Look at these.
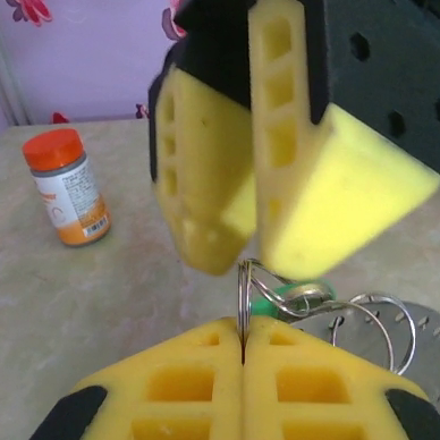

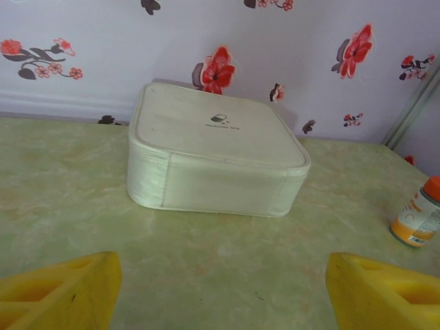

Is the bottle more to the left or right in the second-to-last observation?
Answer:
left
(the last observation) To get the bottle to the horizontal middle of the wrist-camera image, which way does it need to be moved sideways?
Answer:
left
